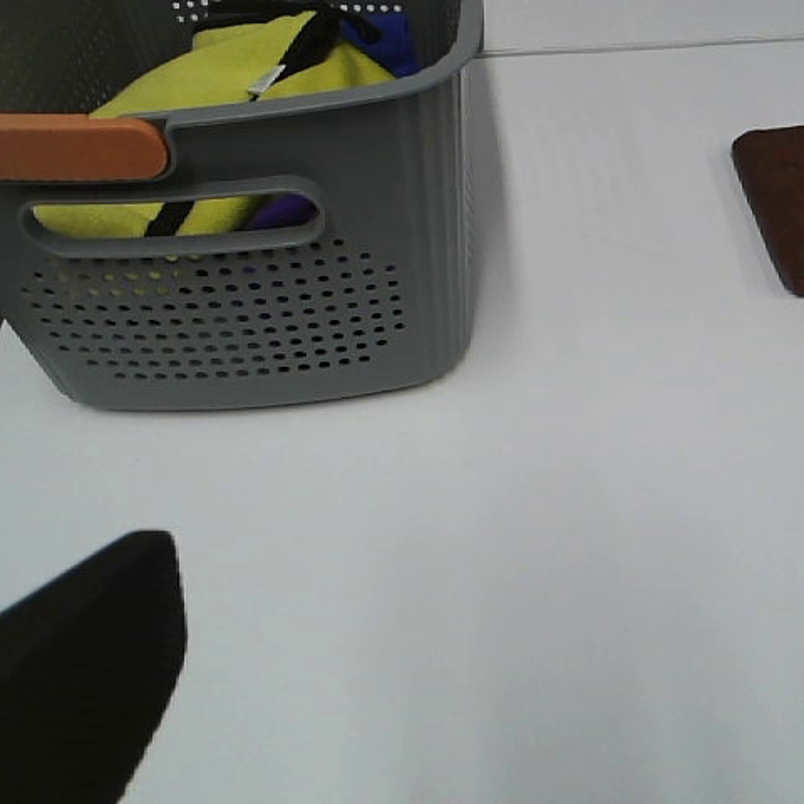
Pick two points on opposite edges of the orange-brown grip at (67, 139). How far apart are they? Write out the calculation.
Physical span ≈ 2.3 cm
Endpoints: (67, 182), (68, 115)
Span in the image = √((68 - 67)² + (182 - 115)²) = 67 px
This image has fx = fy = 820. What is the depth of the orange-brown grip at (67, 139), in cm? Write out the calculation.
Depth = focal length × physical span / span in the image = 820 × 2.3 / 67 = 28.1 cm
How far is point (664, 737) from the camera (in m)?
0.329
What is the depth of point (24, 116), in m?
0.284
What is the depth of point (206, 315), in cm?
37.0
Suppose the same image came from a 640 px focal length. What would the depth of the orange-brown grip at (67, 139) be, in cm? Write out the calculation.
Depth = focal length × physical span / span in the image = 640 × 2.3 / 67 = 22.0 cm
